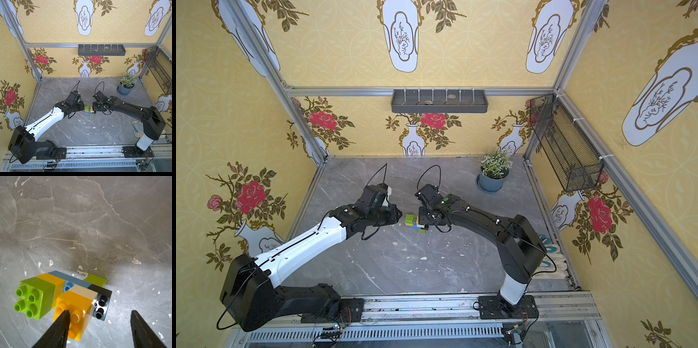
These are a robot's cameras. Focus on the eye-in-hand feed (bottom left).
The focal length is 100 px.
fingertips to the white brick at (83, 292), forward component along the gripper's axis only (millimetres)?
24 millimetres forward.
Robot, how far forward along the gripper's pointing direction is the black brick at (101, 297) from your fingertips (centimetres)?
That'd be 3.1 centimetres.
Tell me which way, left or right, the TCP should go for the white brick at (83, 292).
My answer: left.
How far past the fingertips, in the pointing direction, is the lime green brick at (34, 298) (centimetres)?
1.2 centimetres.
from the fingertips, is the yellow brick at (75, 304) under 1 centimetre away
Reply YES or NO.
NO
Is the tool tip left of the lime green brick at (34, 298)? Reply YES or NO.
NO
